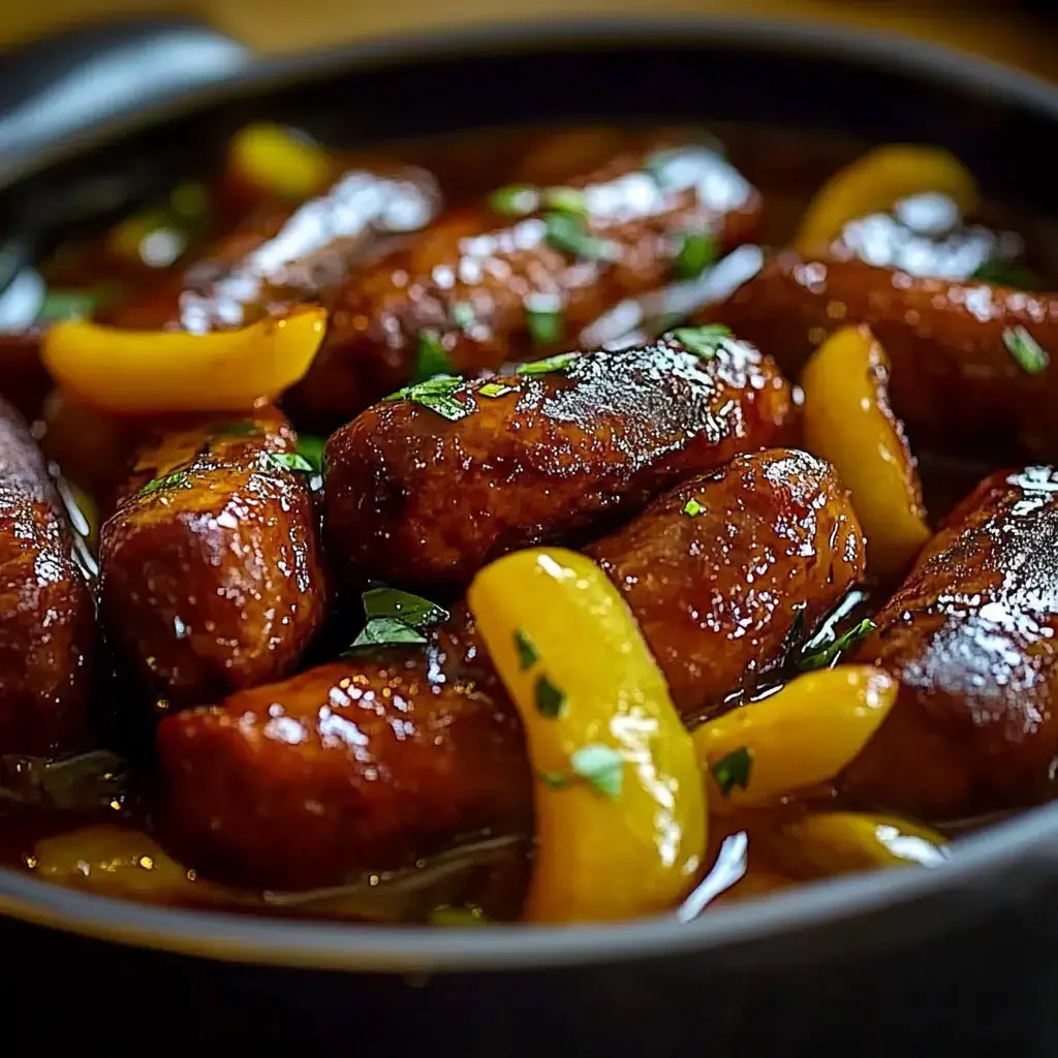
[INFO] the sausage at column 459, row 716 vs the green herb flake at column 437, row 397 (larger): sausage
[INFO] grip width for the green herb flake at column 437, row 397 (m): 0.006
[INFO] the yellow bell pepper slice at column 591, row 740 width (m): 0.020
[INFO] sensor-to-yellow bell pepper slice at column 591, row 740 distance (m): 0.319
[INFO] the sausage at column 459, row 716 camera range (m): 0.334
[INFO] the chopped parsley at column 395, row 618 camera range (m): 0.350
